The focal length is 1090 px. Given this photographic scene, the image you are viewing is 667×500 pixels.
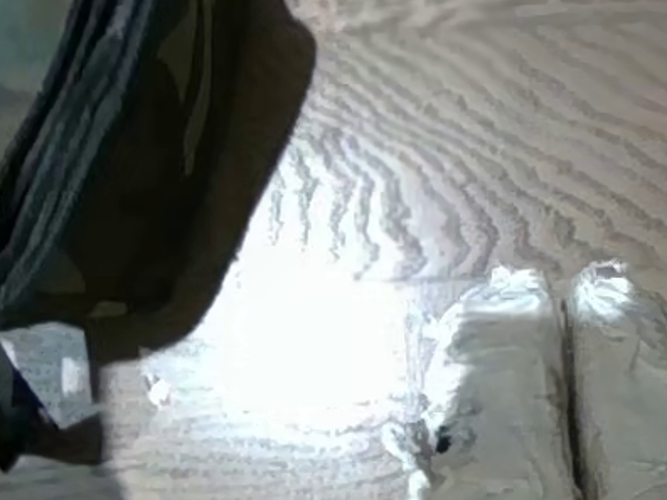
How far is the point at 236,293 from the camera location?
58.6 cm

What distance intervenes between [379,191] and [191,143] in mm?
106

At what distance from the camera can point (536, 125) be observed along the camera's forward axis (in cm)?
57.0

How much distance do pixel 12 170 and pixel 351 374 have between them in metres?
0.213

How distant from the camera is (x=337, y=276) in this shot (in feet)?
1.898

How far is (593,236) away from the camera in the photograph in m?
0.560

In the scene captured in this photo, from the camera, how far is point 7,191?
0.430 metres

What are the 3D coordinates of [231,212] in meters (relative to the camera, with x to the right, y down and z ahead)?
(-0.052, -0.018, 0.591)

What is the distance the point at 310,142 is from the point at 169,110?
11.5 centimetres

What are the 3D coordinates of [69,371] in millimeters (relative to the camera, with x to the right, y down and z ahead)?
(-138, 66, 596)

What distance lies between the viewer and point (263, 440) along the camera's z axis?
577 mm

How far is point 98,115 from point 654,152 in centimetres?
28.4

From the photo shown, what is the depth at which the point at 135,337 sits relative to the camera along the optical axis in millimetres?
592

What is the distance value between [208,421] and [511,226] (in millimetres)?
190

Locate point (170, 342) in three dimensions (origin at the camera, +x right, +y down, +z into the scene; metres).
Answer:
(-0.084, 0.050, 0.589)

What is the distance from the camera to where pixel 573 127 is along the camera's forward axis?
0.567 meters

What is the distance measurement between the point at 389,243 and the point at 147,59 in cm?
17.9

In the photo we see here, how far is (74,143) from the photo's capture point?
0.432 metres
